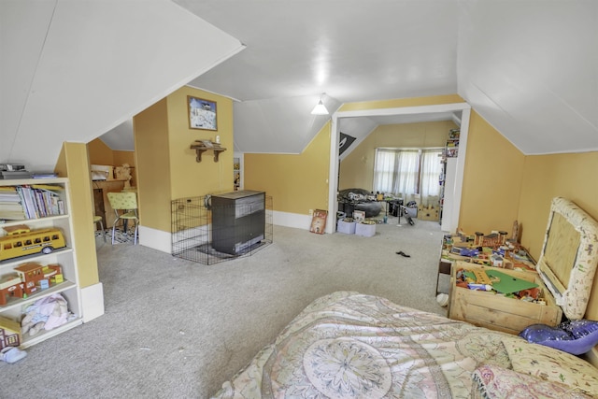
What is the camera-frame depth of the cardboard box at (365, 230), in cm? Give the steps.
Edges: (355, 229), (376, 229)
True size across the line of sight ~ 38.7 cm
Apparent size = 376 - 355 = 21 px
Focal length ~ 260 px
Depth = focal length * true size / apparent size = 260 * 38.7 / 21 = 479.1 cm
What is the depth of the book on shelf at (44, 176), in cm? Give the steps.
Edges: (31, 175), (57, 175)
True size across the line of sight ~ 20.1 cm
Apparent size = 57 - 31 = 26 px
Depth = focal length * true size / apparent size = 260 * 20.1 / 26 = 201.0 cm
